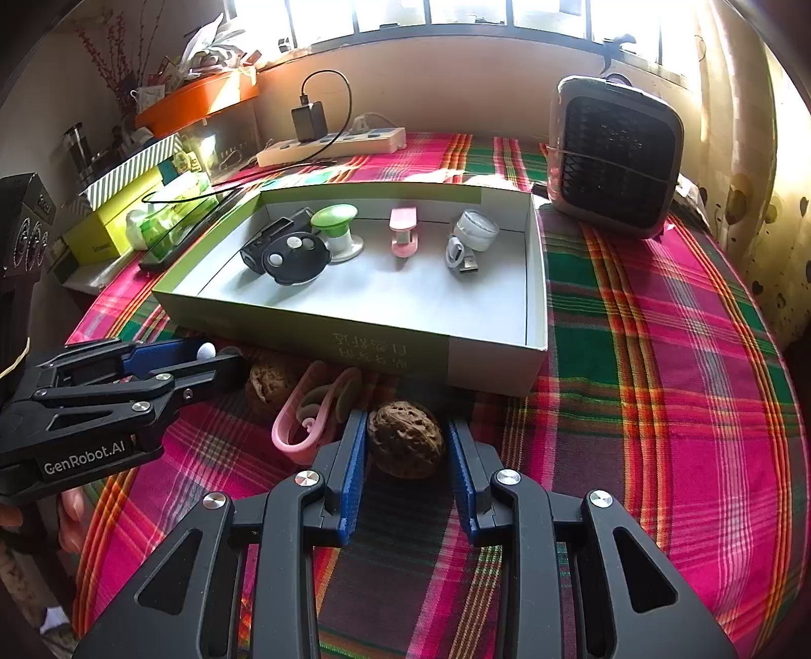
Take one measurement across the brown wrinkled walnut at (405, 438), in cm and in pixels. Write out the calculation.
Physical size: about 2.9 cm
Edge pixels: (403, 401), (409, 478)
Size in the image = sqrt((409 - 403)^2 + (478 - 401)^2) = 77 px
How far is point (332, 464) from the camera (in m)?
0.087
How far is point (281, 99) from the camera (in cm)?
47.2
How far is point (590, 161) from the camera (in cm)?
18.4
